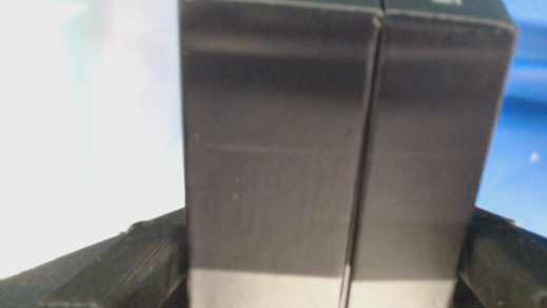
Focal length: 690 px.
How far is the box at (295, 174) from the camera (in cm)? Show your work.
Actual size ≈ 4.8 cm
Endpoints: (184, 174), (481, 174)
Size in pixels = 481 - 184 = 297 px
Distance = focal length * actual size / size in pixels = 690 * 4.8 / 297 = 11.2 cm
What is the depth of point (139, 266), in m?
0.112
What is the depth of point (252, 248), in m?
0.118
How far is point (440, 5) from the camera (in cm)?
9.7
